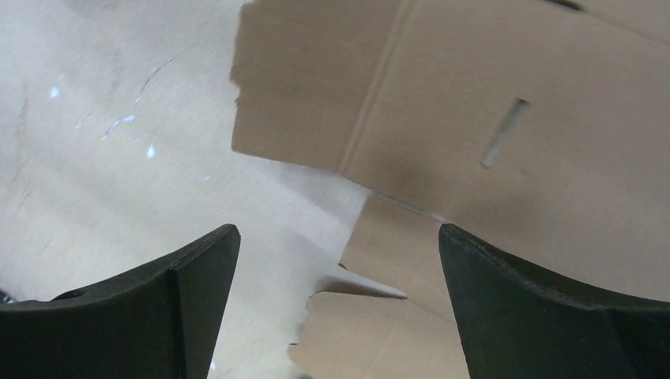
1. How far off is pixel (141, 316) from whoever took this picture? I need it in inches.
The depth is 3.0 in.
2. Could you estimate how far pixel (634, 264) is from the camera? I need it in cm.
Around 14.3 cm.
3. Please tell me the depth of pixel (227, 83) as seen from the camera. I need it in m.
0.168 m from the camera.
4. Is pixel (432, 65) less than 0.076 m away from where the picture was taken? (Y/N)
N
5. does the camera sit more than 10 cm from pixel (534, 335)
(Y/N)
N
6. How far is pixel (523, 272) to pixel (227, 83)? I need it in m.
My estimate is 0.150 m.
